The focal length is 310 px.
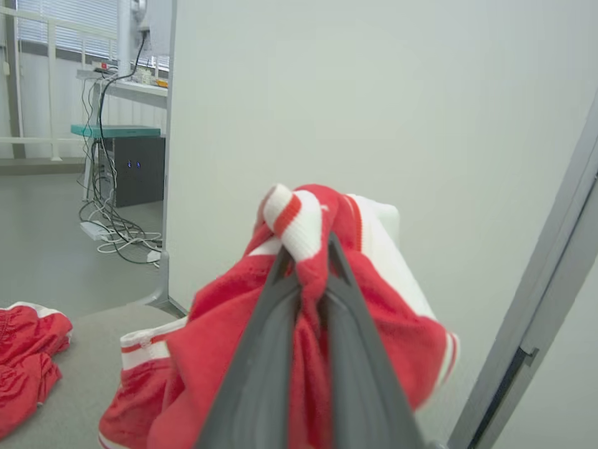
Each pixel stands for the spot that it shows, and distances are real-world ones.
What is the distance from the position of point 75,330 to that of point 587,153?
32.47 inches

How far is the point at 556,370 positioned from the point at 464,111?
425 mm

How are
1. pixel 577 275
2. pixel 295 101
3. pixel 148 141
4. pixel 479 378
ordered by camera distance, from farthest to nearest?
pixel 148 141 > pixel 295 101 > pixel 479 378 > pixel 577 275

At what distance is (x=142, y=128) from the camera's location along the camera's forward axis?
197.6 centimetres

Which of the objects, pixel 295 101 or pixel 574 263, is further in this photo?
pixel 295 101

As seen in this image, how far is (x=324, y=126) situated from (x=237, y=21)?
0.373 meters

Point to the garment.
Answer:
(216, 330)

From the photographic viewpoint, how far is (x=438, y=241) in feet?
1.704

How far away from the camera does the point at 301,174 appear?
0.684 meters

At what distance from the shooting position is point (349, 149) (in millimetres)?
603

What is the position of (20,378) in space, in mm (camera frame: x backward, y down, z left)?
(-377, 189, 343)

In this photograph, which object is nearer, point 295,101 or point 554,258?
point 554,258

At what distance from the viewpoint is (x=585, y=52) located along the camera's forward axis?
0.370 meters

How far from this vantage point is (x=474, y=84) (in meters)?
0.458

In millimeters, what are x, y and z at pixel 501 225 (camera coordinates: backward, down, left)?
(-458, 1, -315)

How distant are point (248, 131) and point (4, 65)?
7.650 ft

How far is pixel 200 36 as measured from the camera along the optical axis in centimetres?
83.2

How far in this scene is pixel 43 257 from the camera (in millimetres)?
1346
